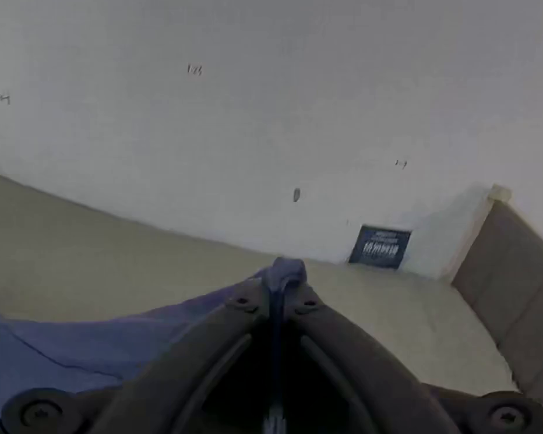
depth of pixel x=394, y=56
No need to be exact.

74 cm

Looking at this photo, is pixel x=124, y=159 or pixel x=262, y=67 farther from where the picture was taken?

pixel x=124, y=159

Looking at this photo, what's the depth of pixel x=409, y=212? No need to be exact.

98 cm

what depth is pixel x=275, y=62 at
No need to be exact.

75 cm

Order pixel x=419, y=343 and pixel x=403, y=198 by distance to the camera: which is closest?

pixel x=419, y=343

